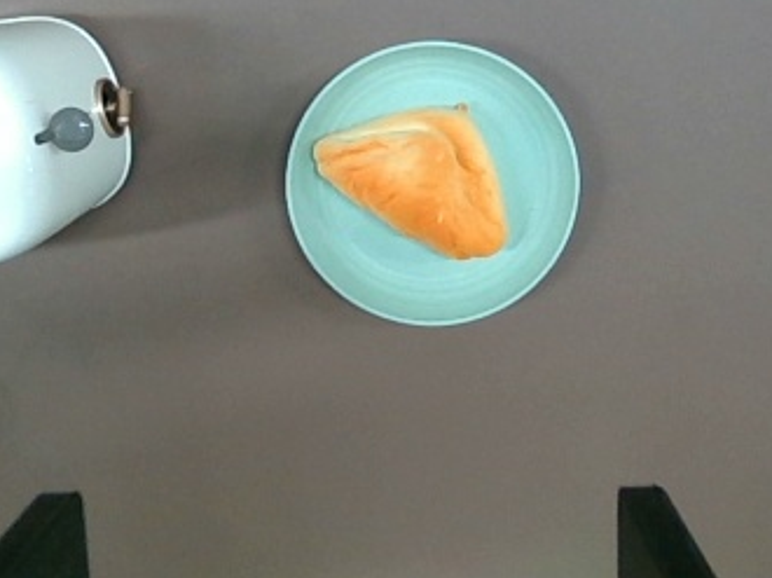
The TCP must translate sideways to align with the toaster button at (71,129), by 18 cm left.
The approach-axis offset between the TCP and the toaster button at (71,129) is 34 cm.
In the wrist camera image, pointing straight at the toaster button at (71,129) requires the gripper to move up.
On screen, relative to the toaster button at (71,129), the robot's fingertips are lower.
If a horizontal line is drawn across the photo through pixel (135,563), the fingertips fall above it.
